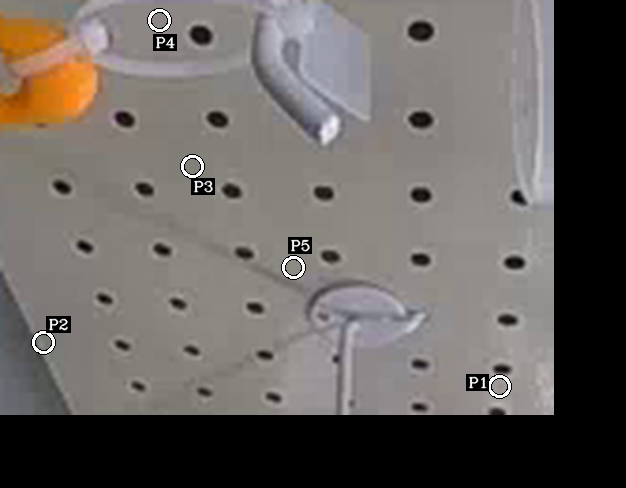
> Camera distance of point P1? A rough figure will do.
Approx. 31 cm
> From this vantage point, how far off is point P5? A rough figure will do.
Approx. 28 cm
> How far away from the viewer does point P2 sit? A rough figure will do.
Approx. 34 cm
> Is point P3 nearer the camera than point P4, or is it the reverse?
Point P4
